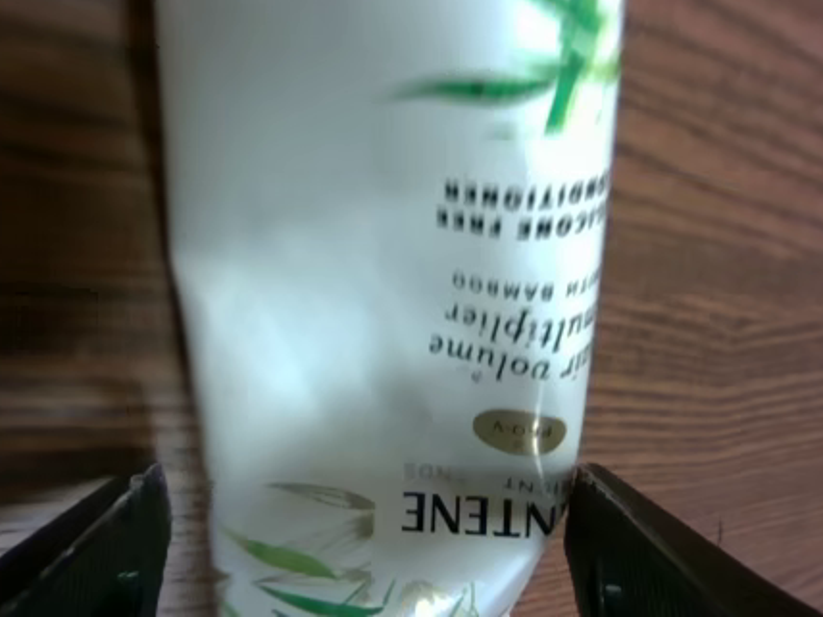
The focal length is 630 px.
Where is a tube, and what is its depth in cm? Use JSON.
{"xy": [391, 52], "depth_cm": 7.3}
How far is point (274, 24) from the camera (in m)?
0.075
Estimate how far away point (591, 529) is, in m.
0.085
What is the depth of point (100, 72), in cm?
8.6
